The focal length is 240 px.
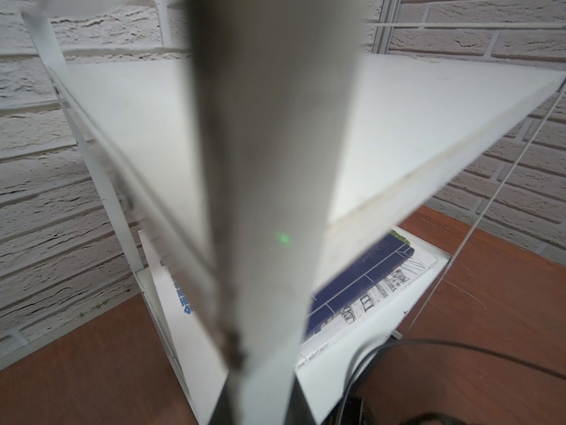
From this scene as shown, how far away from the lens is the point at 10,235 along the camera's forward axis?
27.3cm

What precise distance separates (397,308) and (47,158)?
42.8 cm

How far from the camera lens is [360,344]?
0.20 metres

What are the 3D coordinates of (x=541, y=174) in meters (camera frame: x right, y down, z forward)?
(0.578, -0.080, 0.592)

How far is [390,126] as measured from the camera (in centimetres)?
8.5

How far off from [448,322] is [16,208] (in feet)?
2.14

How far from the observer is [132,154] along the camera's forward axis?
0.209ft

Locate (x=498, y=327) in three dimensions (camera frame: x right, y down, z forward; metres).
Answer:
(0.355, 0.179, 0.424)

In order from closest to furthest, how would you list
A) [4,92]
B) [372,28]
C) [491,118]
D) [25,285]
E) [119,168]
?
[119,168] < [491,118] < [4,92] < [25,285] < [372,28]

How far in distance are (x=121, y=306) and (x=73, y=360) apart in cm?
8.9

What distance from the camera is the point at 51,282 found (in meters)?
0.33

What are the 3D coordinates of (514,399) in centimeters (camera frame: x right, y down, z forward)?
(30.8, 23.3, 34.0)

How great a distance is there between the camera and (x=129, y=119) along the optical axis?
3.24 inches

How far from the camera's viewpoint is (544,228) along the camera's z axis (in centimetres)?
61.5

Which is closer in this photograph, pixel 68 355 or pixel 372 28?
pixel 68 355

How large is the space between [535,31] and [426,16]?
20.5 cm

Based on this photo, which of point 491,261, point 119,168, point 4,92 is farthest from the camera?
point 491,261

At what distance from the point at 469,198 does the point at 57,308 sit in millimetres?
933

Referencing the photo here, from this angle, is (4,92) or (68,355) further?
(68,355)

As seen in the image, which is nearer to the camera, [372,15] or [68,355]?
[68,355]

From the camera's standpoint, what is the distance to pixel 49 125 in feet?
0.86

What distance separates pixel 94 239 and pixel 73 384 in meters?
0.19

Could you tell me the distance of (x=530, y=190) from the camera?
0.61 metres
